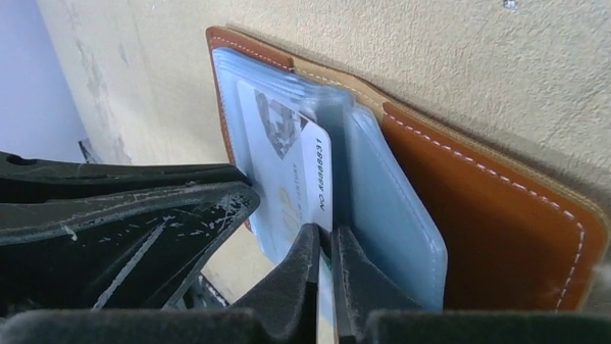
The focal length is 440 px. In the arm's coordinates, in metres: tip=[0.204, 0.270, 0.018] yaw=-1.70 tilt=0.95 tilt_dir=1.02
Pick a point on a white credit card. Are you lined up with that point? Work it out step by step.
White credit card: at (289, 174)
Where the gripper would land if lowered straight down: (352, 218)
Error right in the image ≈ -0.016 m
Error up in the image ≈ 0.016 m
Image right, in the arm's axes = (cos(yaw), sin(yaw)) = (cos(-1.70), sin(-1.70)) = (-0.129, -0.992)
Image up, in the arm's axes = (-sin(yaw), cos(yaw)) = (0.992, -0.129)
Move = error right * image right + error up * image up = -0.016 * (-0.129, -0.992) + 0.016 * (0.992, -0.129) = (0.018, 0.014) m
Target = tip + move = (0.204, 0.270) + (0.018, 0.014) = (0.222, 0.284) m
Length of the move = sqrt(0.018^2 + 0.014^2) = 0.023 m
Lined up (within 0.02 m)? 0.023 >= 0.02, so no
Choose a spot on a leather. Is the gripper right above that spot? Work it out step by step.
Leather: at (525, 232)
Where the gripper would land if lowered straight down: (352, 218)
Error right in the image ≈ 0.061 m
Error up in the image ≈ 0.033 m (measured parallel to the ground, though from here the point appears below the landing spot)
Image right, in the arm's axes = (cos(yaw), sin(yaw)) = (cos(-1.70), sin(-1.70)) = (-0.129, -0.992)
Image up, in the arm's axes = (-sin(yaw), cos(yaw)) = (0.992, -0.129)
Move = error right * image right + error up * image up = 0.061 * (-0.129, -0.992) + 0.033 * (0.992, -0.129) = (0.025, -0.065) m
Target = tip + move = (0.204, 0.270) + (0.025, -0.065) = (0.229, 0.205) m
Length of the move = sqrt(0.025^2 + (-0.065)^2) = 0.070 m
Lined up (within 0.02 m)? 0.070 >= 0.02, so no
